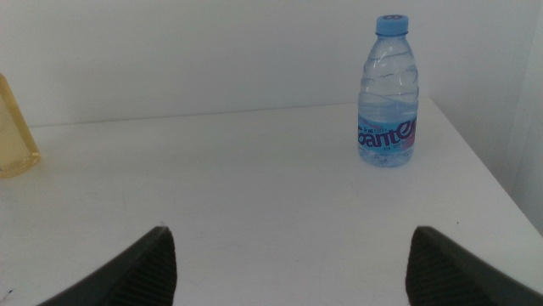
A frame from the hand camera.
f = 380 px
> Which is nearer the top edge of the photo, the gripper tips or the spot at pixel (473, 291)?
The gripper tips
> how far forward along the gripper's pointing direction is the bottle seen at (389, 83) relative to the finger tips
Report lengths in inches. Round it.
12
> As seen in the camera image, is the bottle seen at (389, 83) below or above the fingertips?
Above
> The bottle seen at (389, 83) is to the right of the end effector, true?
Yep
